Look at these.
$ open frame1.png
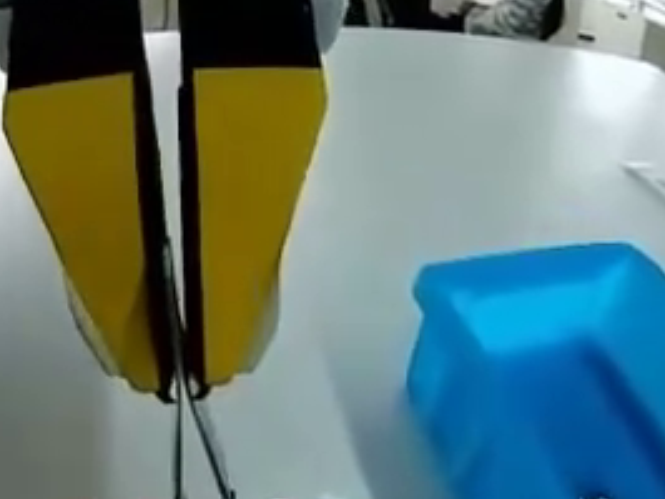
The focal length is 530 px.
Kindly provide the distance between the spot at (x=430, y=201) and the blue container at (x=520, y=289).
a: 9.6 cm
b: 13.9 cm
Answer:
b
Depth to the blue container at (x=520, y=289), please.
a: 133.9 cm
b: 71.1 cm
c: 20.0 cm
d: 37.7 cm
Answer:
c
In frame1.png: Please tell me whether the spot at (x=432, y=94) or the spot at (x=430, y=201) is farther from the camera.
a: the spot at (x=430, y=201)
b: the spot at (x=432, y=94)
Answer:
b
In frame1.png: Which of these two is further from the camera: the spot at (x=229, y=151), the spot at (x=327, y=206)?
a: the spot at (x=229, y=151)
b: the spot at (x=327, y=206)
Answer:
b
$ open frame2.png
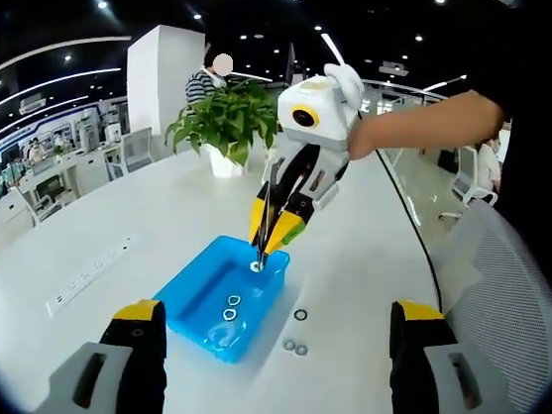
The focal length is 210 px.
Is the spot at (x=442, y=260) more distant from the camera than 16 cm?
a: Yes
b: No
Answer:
a
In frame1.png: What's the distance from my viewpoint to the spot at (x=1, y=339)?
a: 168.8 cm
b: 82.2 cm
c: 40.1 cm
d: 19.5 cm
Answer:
d
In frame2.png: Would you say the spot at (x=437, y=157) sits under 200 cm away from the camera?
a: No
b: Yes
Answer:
a
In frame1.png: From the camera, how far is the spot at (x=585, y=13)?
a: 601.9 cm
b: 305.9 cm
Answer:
b
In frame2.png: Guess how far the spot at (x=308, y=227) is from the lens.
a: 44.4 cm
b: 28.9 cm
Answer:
a
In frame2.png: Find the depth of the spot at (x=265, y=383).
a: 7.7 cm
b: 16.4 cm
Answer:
b
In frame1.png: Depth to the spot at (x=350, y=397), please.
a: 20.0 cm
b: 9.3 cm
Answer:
a
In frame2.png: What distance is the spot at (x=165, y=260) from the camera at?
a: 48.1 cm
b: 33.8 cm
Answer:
b
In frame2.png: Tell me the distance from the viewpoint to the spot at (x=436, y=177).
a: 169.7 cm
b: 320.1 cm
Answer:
b
